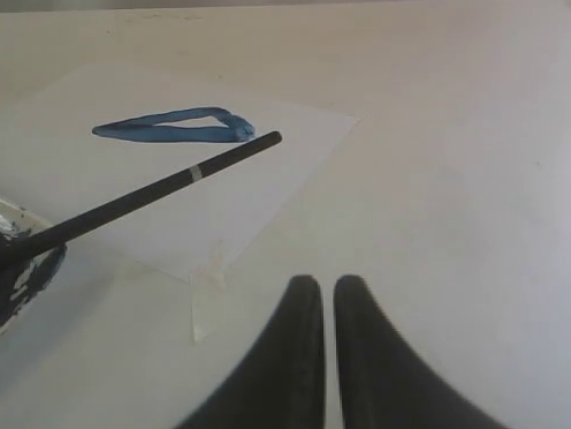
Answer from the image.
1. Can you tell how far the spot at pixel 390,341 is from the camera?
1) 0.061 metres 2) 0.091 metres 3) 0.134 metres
2
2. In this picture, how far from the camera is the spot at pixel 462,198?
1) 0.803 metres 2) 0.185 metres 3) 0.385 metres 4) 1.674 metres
3
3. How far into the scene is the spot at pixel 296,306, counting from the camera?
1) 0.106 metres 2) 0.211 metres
1
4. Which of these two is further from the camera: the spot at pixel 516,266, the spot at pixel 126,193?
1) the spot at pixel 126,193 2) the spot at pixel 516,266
1
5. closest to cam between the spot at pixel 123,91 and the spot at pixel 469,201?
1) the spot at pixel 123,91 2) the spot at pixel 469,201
2
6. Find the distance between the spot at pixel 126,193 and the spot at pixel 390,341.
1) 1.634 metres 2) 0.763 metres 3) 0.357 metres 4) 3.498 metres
3
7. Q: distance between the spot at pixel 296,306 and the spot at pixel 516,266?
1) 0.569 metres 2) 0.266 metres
2
